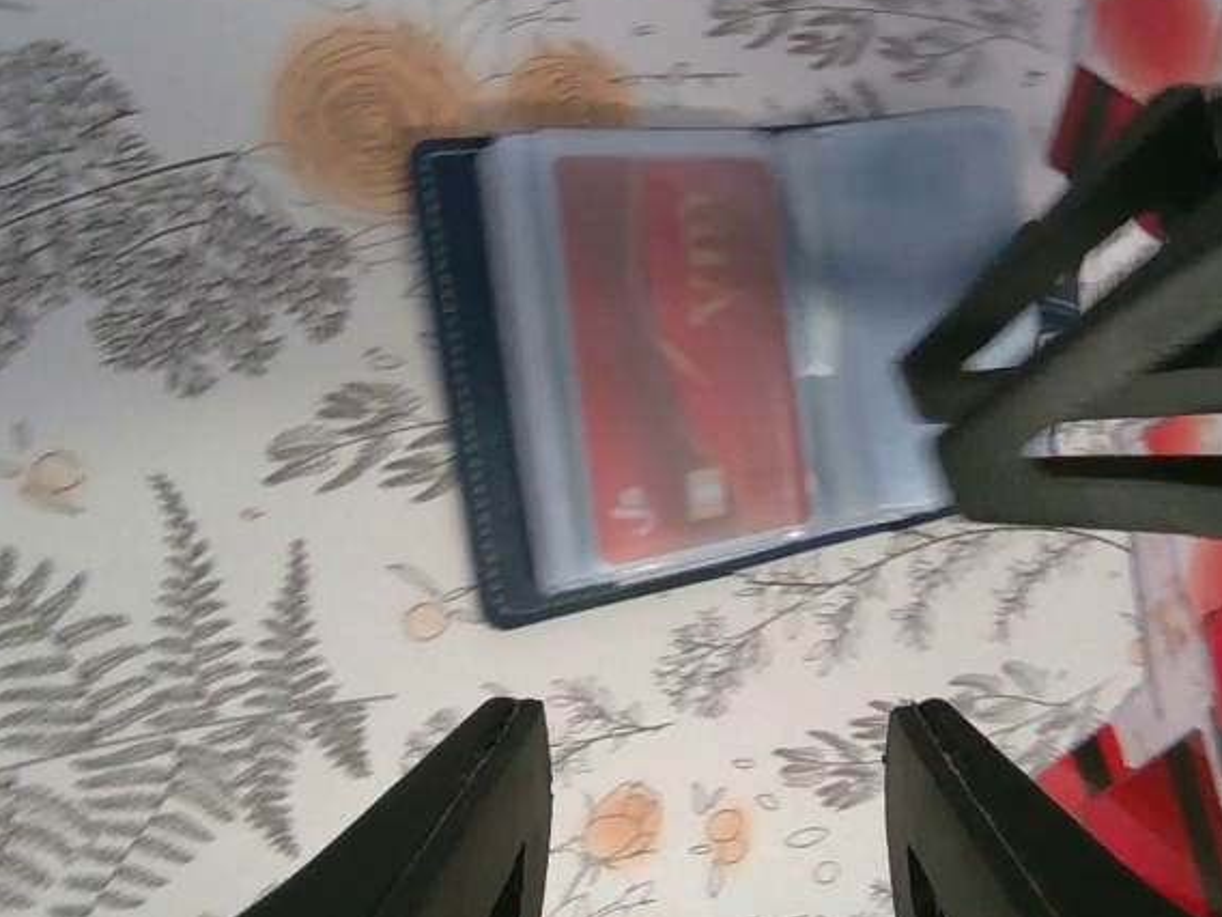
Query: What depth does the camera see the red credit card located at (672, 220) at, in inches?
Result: Depth: 8.1 in.
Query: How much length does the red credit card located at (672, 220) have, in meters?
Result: Around 0.085 m long.
